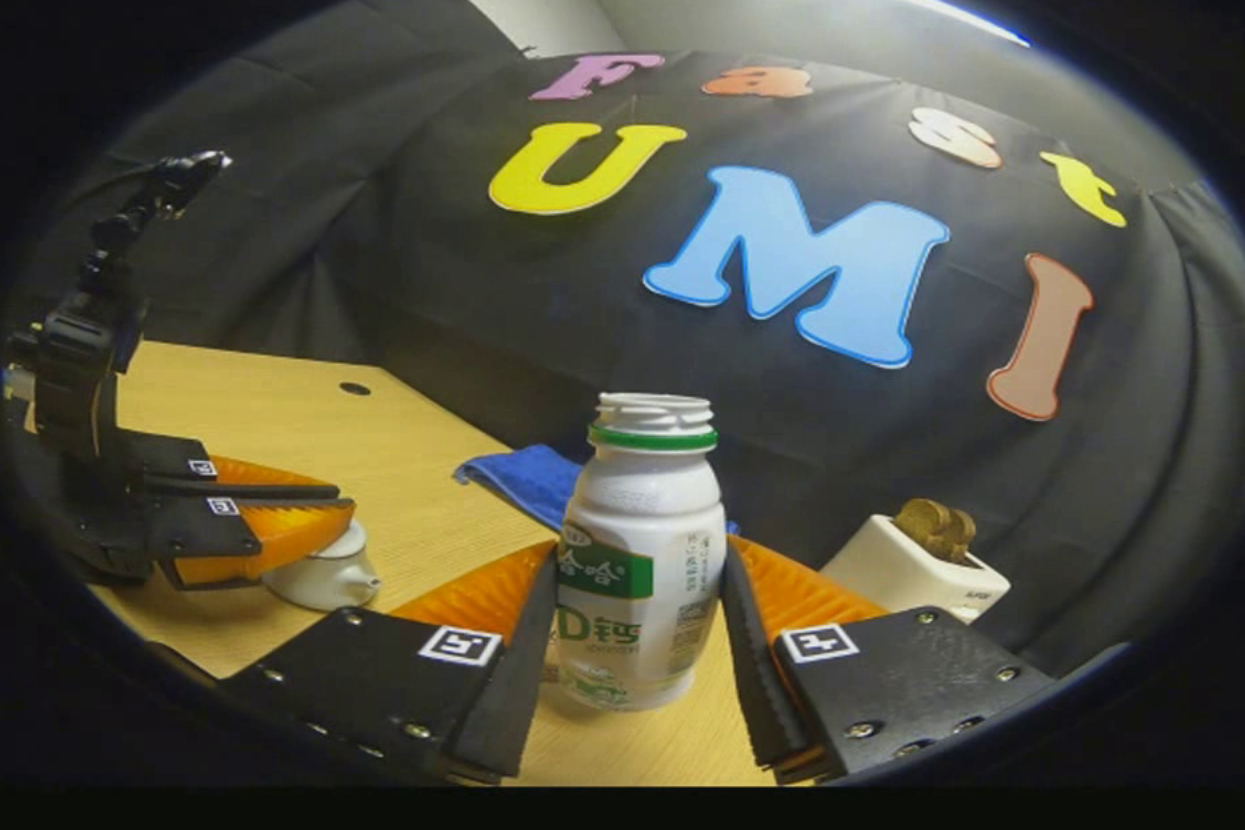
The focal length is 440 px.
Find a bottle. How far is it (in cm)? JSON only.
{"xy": [643, 541], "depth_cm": 11.7}
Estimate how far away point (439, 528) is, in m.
0.352
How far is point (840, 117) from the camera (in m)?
0.459
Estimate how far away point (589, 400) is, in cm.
61.1
